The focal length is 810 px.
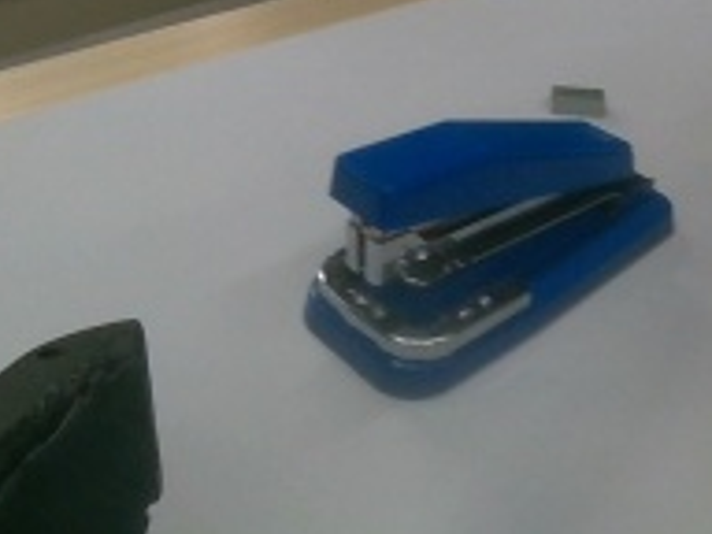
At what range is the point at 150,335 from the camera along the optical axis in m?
0.247

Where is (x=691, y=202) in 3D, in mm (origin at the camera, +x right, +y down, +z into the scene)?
(130, -25, 300)

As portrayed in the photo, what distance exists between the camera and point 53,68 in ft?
1.471

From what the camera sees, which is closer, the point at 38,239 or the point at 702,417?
the point at 702,417

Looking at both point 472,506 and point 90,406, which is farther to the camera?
point 472,506

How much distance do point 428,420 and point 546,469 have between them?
1.35 inches

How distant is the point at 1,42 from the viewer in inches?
56.83

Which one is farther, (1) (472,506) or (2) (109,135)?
(2) (109,135)

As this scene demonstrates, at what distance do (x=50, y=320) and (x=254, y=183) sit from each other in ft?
0.309

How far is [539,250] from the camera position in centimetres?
25.1

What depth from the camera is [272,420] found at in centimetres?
21.9

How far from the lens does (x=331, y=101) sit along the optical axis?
36.8 centimetres

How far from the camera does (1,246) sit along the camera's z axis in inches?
11.23

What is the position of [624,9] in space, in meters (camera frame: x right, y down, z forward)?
(0.156, -0.149, 0.457)

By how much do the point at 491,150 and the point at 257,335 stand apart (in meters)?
0.088

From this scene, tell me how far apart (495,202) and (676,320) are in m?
0.074

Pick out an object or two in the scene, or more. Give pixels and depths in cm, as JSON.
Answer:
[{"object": "stapler", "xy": [491, 246], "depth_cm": 23.8}]

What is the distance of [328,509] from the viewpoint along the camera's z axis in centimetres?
19.5
